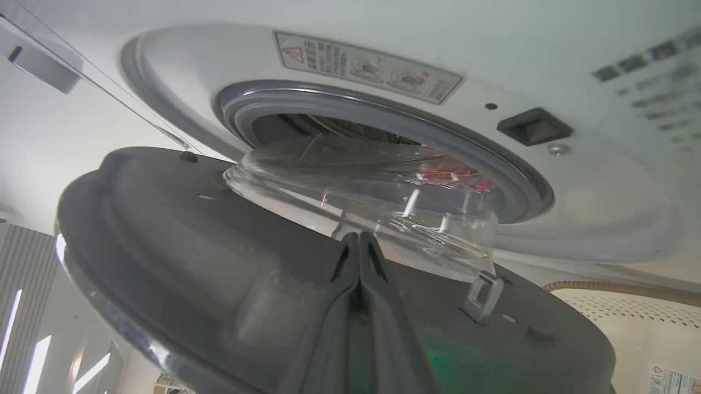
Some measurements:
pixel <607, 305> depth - 14.4in
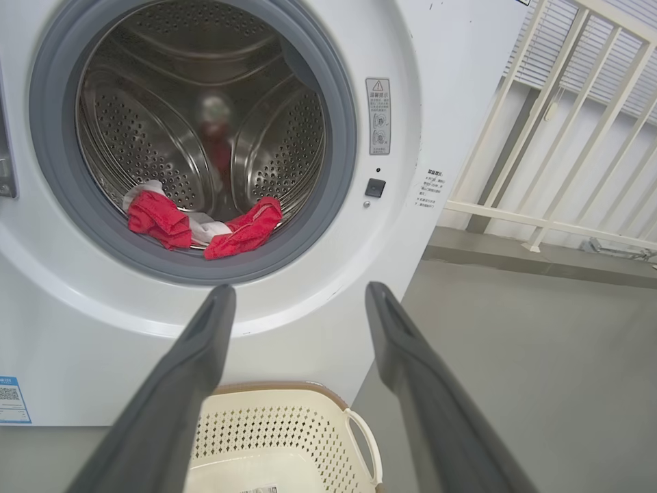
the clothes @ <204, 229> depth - 18.2in
